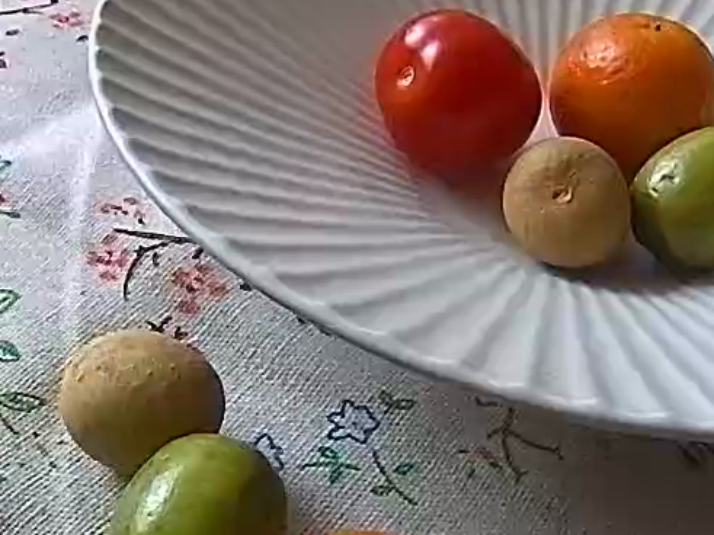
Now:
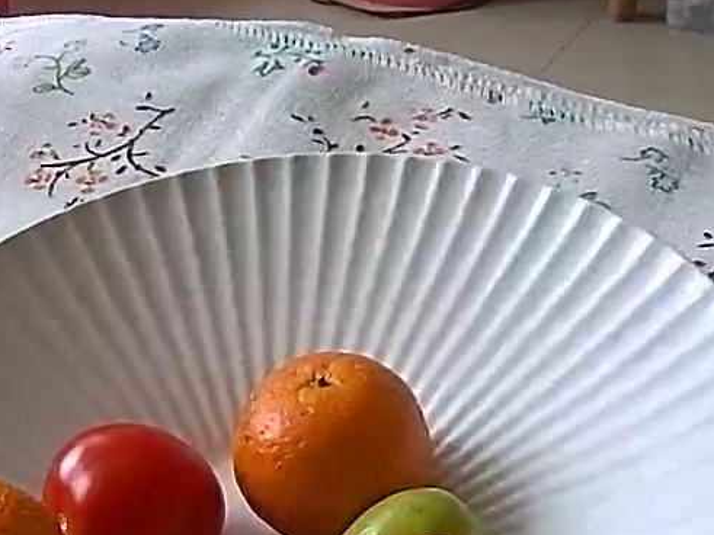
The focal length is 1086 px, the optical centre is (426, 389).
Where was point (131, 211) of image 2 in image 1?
out of view
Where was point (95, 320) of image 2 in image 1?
out of view
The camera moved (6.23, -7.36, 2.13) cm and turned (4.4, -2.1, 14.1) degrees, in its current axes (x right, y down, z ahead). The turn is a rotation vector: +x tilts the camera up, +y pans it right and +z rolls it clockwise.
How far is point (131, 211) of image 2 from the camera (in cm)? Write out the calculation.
Same point in image 1: out of view, so can't triangulate
Depth ≈ 27.2 cm
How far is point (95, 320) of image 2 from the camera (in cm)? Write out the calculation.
Same point in image 1: out of view, so can't triangulate
Depth ≈ 25.8 cm
